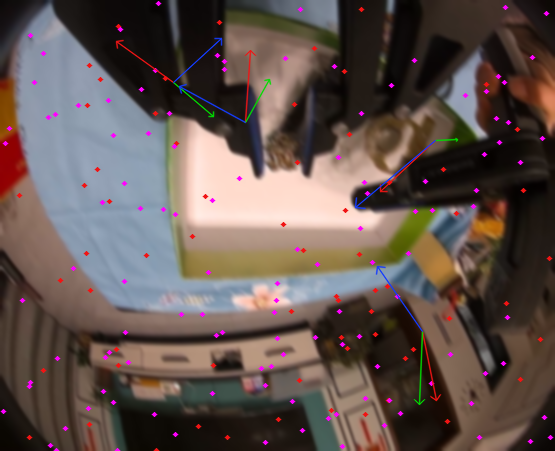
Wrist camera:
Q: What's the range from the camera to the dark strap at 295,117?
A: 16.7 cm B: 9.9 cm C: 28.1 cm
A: A
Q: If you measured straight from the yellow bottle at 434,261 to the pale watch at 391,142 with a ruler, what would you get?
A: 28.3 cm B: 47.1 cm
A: A
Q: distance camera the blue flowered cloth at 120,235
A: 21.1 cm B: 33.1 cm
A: A
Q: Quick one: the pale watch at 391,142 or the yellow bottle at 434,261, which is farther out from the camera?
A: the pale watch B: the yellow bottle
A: B
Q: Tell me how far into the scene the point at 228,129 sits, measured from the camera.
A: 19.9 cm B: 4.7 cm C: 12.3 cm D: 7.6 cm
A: D
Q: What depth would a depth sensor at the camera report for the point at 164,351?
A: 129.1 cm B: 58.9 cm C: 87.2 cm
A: A
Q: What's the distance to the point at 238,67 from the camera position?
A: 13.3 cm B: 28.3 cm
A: A
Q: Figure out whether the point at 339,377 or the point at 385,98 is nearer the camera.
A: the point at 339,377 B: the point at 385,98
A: B
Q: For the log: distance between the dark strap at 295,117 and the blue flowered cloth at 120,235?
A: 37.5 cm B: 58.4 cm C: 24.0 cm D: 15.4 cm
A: C
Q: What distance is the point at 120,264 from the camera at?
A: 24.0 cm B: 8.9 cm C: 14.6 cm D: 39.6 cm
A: A
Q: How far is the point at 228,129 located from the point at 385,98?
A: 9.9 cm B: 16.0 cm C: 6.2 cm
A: C
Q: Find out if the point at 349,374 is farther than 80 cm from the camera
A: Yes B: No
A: A
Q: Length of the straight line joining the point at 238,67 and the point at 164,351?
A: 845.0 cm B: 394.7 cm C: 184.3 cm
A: C
